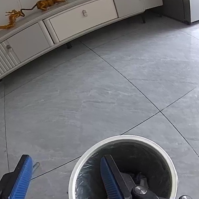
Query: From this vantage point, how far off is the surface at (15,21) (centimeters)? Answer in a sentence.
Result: The surface at (15,21) has a depth from the camera of 112.5 cm.
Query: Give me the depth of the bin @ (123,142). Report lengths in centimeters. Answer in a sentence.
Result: The estimated depth of the bin @ (123,142) from the camera is 40.3 cm.
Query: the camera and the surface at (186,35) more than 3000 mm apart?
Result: No
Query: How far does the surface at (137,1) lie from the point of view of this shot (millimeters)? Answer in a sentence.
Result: The surface at (137,1) is at a depth of 1288 mm.
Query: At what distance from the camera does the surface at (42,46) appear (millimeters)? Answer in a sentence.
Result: From where the picture was taken, the surface at (42,46) is about 1174 mm away.
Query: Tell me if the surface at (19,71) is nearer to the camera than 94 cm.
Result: No
